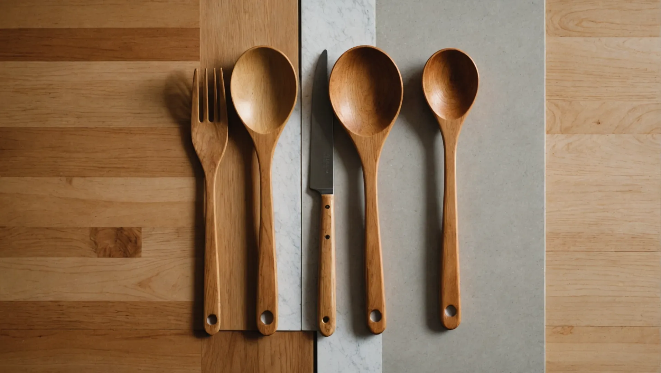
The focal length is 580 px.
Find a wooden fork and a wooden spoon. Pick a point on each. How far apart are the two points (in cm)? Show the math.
Wooden fork: pixel (210, 164), depth ≈ 60.7 cm
Wooden spoon: pixel (266, 125), depth ≈ 60.9 cm
Offset in the image plane ≈ 7.0 cm
Depth offset = 60.9 - 60.7 = 0.2 cm
Straight-line distance = sqrt(offset in the image plane^2 + depth offset^2) = sqrt(7.0^2 + 0.2^2) = 7.0 cm
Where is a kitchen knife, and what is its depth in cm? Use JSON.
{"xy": [326, 191], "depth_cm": 60.6}
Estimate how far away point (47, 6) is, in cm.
63.1
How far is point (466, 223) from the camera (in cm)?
61.4
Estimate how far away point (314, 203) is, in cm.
61.6
